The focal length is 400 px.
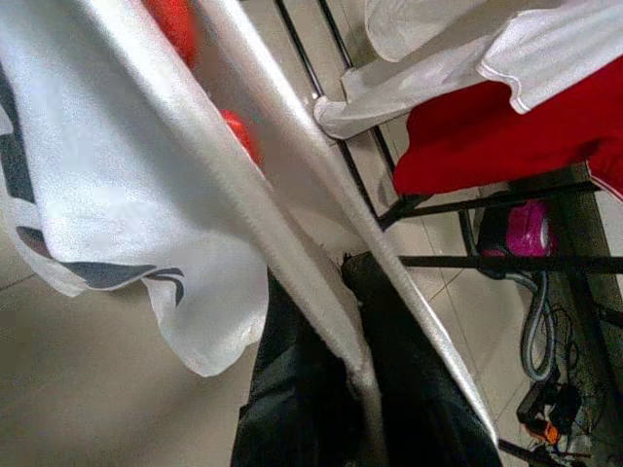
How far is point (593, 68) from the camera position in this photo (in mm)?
498

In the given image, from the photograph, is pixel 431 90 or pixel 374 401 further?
pixel 431 90

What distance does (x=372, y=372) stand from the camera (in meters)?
0.061

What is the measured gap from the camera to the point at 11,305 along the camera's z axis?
626 mm

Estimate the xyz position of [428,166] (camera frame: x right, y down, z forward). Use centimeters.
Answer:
(24.0, -12.5, 79.6)

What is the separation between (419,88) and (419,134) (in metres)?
0.124

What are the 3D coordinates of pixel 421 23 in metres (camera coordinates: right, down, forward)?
(0.200, -0.367, 0.698)

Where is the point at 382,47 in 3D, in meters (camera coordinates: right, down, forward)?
(0.144, -0.365, 0.785)

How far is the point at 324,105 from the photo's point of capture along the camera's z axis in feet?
2.983

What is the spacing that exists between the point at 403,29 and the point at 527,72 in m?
0.292

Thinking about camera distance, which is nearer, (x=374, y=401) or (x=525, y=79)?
(x=374, y=401)

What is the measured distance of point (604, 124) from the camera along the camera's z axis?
1.772ft

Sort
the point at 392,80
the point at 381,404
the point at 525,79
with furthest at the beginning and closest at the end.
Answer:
the point at 392,80 → the point at 525,79 → the point at 381,404

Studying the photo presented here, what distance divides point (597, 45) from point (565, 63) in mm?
37

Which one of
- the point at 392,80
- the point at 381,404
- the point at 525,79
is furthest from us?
the point at 392,80

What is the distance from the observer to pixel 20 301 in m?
0.632

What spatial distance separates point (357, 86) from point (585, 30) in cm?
50.9

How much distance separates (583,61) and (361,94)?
18.74 inches

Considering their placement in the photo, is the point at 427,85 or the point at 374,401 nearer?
the point at 374,401

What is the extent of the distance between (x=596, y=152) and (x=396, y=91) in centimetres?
34.5

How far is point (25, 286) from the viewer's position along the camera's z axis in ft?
2.084

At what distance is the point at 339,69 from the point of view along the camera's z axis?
99.1 cm

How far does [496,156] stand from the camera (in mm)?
684
